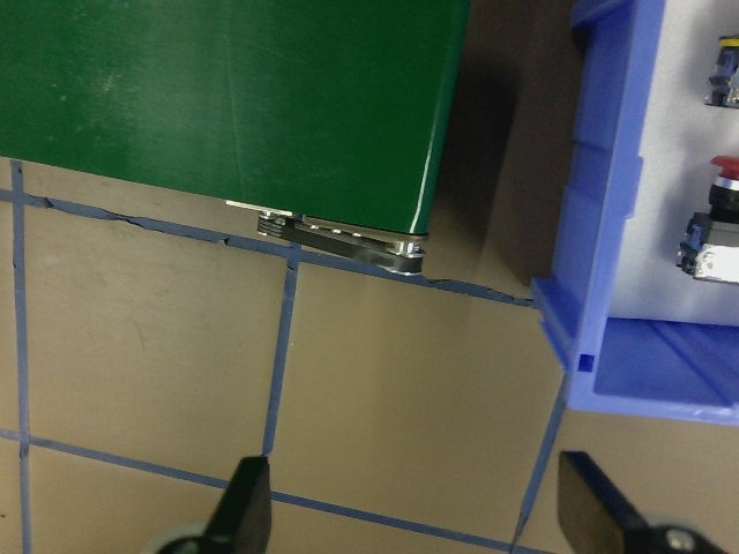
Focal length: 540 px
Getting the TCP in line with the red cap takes 8.2 inches to the right and 4.3 inches up.
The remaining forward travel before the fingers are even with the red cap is 7.5 inches.
